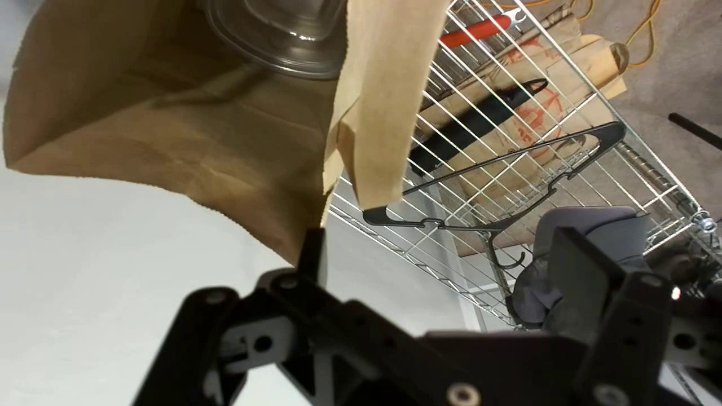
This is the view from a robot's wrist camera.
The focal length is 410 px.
the spot at pixel (204,230) or the spot at pixel (586,266) in front: spot at pixel (586,266)
depth reading for the spot at pixel (651,65) (cm): 160.3
which nearer the spot at pixel (558,172) or the spot at pixel (176,298): spot at pixel (176,298)
closest to lens, the spot at pixel (612,30) or the spot at pixel (278,314): spot at pixel (278,314)
d(the spot at pixel (278,314), the spot at pixel (612,30)) (cm): 180.3
